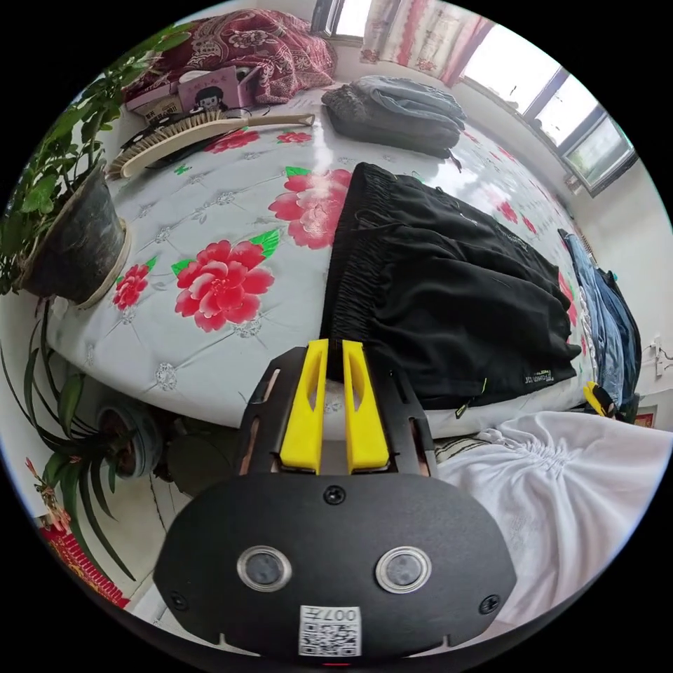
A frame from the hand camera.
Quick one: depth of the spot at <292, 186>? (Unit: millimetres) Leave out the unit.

262

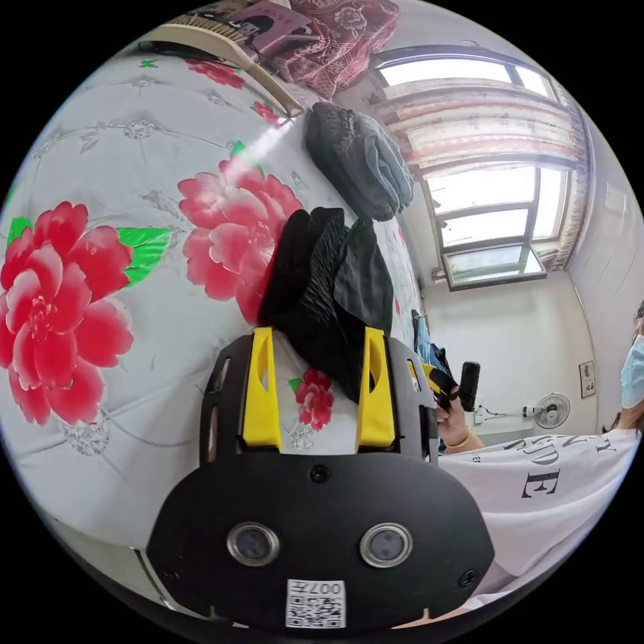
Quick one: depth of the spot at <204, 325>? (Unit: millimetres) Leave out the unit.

125

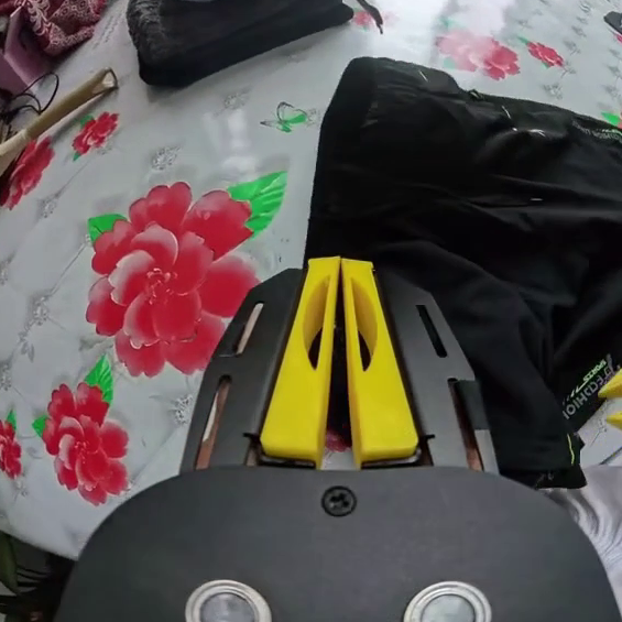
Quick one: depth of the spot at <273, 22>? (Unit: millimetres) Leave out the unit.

319

